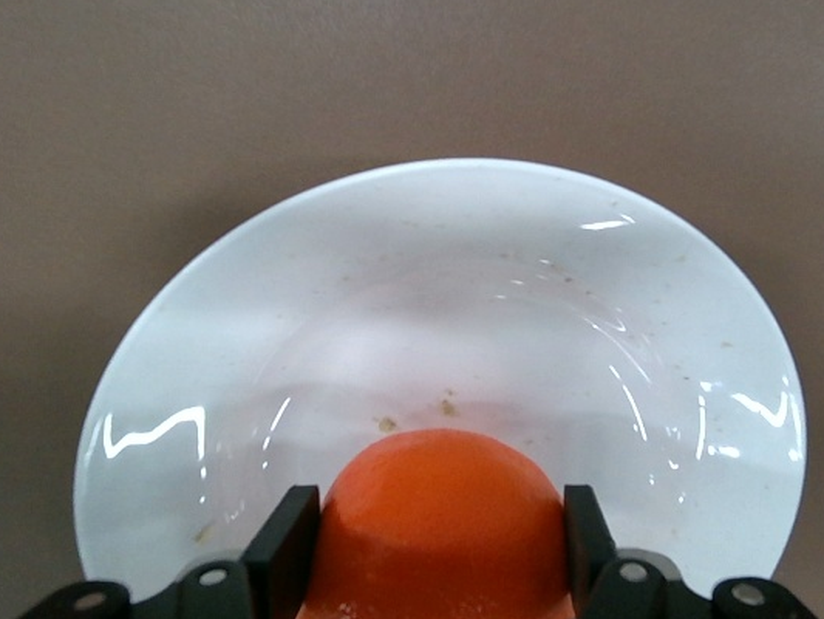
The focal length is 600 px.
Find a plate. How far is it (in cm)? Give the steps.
Location: (529, 305)
Endpoints: (101, 381), (795, 374)
Apparent span = √((795 - 101)² + (381 - 374)²) = 694 px
True span ≈ 21.3 cm
Distance from the camera = focal length · true span / apparent span = 600 · 21.3 / 694 = 18.4 cm
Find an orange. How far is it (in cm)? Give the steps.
Location: (439, 550)
Endpoints: (319, 539), (565, 539)
Apparent span = 565 - 319 = 246 px
True span ≈ 5.7 cm
Distance from the camera = focal length · true span / apparent span = 600 · 5.7 / 246 = 13.9 cm
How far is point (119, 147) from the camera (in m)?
0.173
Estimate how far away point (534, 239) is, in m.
0.180
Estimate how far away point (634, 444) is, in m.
0.221
